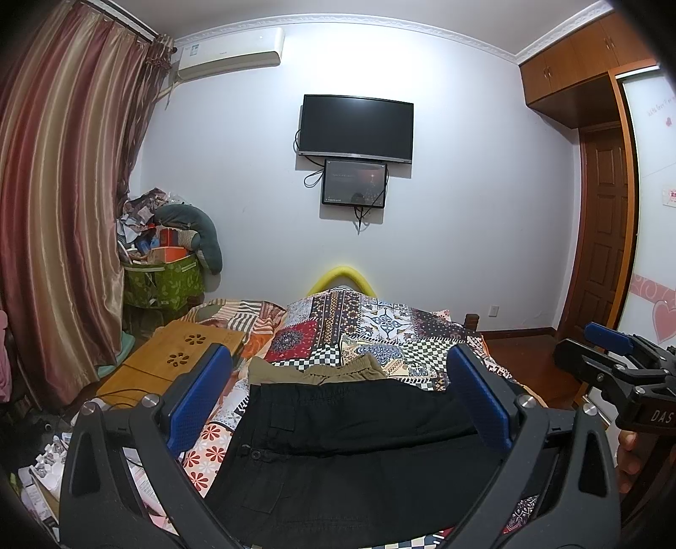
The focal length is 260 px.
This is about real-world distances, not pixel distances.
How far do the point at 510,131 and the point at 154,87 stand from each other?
2841mm

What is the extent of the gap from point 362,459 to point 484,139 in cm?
203.1

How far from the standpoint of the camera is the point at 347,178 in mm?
1539

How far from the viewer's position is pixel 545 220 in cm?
165.6

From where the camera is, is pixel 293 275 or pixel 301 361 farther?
pixel 293 275

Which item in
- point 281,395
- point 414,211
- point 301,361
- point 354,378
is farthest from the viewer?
point 414,211

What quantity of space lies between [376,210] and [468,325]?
923 mm

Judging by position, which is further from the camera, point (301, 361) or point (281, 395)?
point (301, 361)

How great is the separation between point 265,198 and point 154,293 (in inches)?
37.55

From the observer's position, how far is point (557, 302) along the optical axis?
1838 mm

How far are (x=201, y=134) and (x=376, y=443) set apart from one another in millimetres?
2033

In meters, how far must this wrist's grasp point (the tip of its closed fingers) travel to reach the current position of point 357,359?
0.533

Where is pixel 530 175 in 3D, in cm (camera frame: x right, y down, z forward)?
(154.9, -78.2, 157.1)

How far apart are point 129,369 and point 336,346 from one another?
65.8 centimetres

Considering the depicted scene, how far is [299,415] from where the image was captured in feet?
1.455

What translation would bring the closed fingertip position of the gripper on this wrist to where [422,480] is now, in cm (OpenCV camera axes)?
(12.1, 26.6, 14.2)

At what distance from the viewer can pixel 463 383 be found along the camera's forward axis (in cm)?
9.5

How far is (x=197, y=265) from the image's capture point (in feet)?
5.270

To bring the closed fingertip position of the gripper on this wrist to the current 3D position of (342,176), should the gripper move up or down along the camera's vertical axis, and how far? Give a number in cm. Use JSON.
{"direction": "up", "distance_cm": 62.9}

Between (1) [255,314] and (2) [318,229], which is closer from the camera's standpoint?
(1) [255,314]

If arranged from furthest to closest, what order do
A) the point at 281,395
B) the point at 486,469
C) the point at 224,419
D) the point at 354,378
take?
the point at 354,378
the point at 281,395
the point at 224,419
the point at 486,469

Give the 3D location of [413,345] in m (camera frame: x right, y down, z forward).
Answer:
(0.236, 0.231, 0.783)

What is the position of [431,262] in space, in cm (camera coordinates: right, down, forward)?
(64.6, -7.2, 175.0)

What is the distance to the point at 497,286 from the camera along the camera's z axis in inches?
70.88

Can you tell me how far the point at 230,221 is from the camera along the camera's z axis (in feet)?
5.481

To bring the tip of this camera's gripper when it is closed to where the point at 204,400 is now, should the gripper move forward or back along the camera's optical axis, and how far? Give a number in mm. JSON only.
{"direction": "back", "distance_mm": 47}

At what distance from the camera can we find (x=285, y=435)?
1.278 ft
